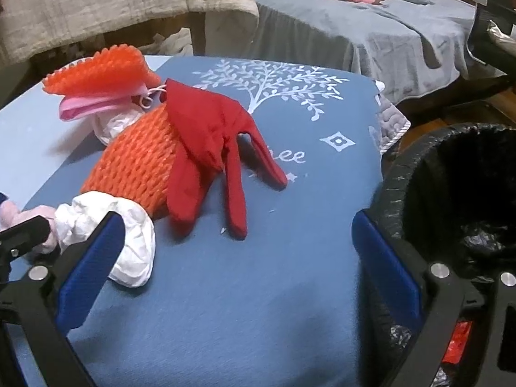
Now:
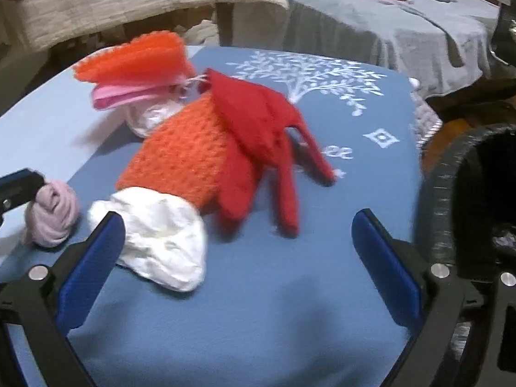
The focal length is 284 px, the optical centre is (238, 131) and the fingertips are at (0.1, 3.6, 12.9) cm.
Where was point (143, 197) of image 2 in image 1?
[98, 200]
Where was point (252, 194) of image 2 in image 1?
[200, 198]
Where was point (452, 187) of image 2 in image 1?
[406, 188]
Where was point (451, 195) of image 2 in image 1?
[404, 196]
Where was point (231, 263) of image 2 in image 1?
[181, 263]
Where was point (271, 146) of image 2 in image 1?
[216, 152]
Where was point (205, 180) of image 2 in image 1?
[157, 185]
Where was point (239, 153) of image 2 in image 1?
[187, 160]
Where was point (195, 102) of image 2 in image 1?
[151, 112]
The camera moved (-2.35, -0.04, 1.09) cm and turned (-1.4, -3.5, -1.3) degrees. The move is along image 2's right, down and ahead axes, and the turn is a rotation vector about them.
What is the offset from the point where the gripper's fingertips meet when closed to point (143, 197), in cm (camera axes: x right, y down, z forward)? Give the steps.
Match in image 1: (98, 200)
Lens distortion: too large to triangulate
Depth by eye ≈ 15.4 cm
Right of the camera ≈ -5.4 cm
Down from the camera ≈ 3.8 cm
Offset = (right, down, depth) - fingertips = (-5.4, 3.8, 15.4) - (0.1, 3.6, 12.9) = (-5.5, 0.2, 2.5) cm
Between the fingers? no
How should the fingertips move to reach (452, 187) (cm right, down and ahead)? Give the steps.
Match in image 1: (406, 188)
Lens distortion: too large to triangulate
Depth by eye ≈ 16.2 cm
Right of the camera ≈ 15.8 cm
Down from the camera ≈ 4.1 cm
Offset = (right, down, depth) - fingertips = (15.8, 4.1, 16.2) - (0.1, 3.6, 12.9) = (15.7, 0.5, 3.3) cm
Between the fingers? no
